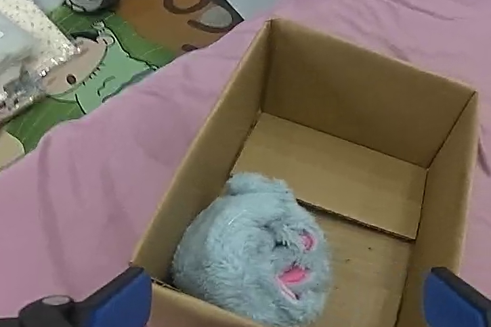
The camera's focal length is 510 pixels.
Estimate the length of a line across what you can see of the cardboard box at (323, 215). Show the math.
Real size: about 15.5 cm
Opposite edges: (182, 164), (458, 264)
Apparent size = sqrt((458 - 182)^2 + (264 - 164)^2) = 294 px
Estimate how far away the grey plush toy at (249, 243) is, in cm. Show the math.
Real size: about 8.0 cm
Opposite edges: (193, 220), (330, 276)
Apparent size = sqrt((330 - 193)^2 + (276 - 220)^2) = 148 px
Distance = focal length * real size / apparent size = 510 * 8.0 / 148 = 27.6 cm
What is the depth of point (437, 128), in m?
0.355
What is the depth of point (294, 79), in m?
0.365
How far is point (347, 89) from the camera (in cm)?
35.6
